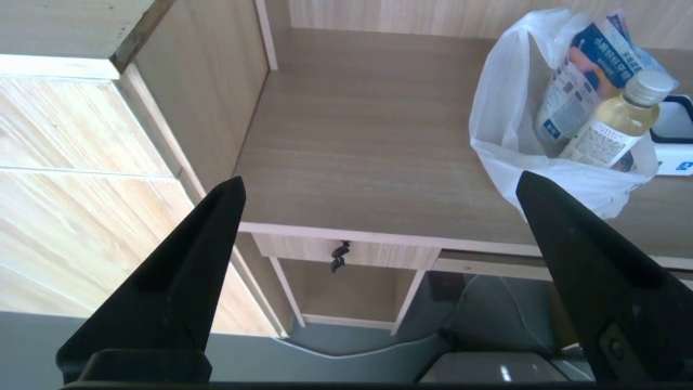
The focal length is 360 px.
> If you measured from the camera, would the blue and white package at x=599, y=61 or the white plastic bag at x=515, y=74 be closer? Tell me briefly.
The blue and white package.
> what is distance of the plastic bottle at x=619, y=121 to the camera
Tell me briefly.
About 16.3 inches.
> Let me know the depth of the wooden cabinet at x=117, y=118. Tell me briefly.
That's 12.3 inches.
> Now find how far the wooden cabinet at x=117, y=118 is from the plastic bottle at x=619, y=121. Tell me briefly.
The distance is about 20.7 inches.
